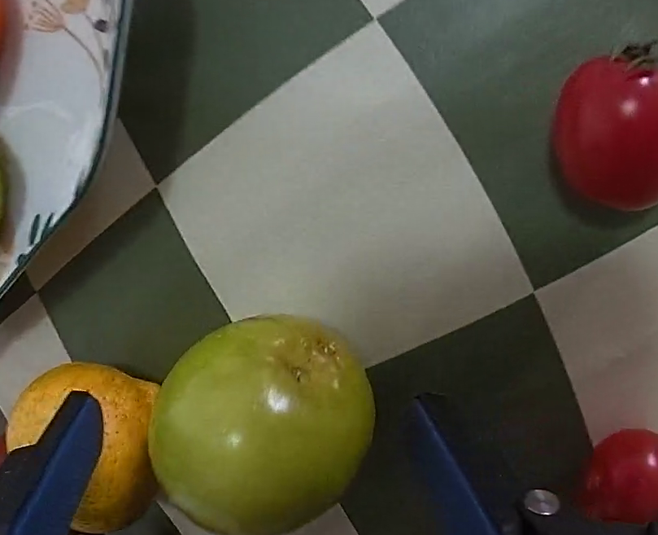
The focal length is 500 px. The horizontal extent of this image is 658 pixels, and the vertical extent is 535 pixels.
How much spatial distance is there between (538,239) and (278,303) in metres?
0.07

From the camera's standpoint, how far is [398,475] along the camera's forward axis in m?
0.14

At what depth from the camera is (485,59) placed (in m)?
0.10

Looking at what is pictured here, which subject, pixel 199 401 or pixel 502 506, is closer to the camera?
pixel 502 506

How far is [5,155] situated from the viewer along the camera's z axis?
152 millimetres

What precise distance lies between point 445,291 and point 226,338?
0.177 feet

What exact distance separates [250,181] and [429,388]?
0.07 metres

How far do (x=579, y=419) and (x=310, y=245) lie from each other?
86mm

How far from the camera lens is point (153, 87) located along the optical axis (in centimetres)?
13.5

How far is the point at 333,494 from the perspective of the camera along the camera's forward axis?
108mm

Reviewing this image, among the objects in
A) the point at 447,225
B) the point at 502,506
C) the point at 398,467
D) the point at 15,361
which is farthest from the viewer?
the point at 15,361

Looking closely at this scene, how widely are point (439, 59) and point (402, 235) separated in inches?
1.70

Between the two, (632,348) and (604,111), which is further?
(632,348)

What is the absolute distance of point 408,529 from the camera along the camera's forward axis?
0.14m

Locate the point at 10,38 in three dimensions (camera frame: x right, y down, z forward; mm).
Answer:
(-110, -83, 139)

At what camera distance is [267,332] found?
11.0 cm

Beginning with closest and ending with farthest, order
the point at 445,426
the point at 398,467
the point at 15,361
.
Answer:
the point at 445,426 < the point at 398,467 < the point at 15,361

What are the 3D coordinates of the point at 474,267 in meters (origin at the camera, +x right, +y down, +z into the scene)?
(0.035, 0.000, 0.118)

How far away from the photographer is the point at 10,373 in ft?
0.65

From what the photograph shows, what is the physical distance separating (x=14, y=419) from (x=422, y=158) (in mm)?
138

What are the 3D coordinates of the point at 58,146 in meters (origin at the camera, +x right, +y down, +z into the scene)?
(-0.085, -0.039, 0.139)

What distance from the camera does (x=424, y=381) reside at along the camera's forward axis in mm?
129

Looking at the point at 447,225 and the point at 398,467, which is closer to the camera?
the point at 447,225
